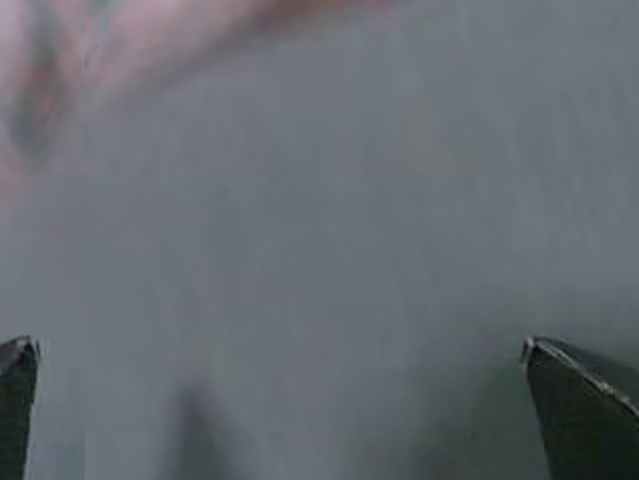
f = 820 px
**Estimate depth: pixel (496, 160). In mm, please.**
It's roughly 169 mm from the lens.

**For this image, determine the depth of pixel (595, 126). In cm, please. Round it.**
Estimated at 16 cm.

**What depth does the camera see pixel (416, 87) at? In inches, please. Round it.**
The camera is 8 in from pixel (416, 87).

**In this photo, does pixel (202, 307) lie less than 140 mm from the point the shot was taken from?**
no

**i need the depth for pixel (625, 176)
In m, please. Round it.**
Roughly 0.15 m.

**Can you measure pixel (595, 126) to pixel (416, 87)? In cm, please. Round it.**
About 5 cm, straight-line.

